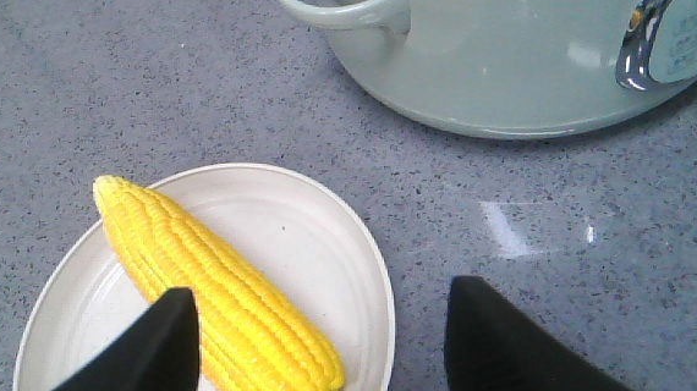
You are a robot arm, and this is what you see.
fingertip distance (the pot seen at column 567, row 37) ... 20 cm.
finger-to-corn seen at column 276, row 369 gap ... 16 cm.
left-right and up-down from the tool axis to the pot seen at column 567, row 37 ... 11 cm to the right, 3 cm up.
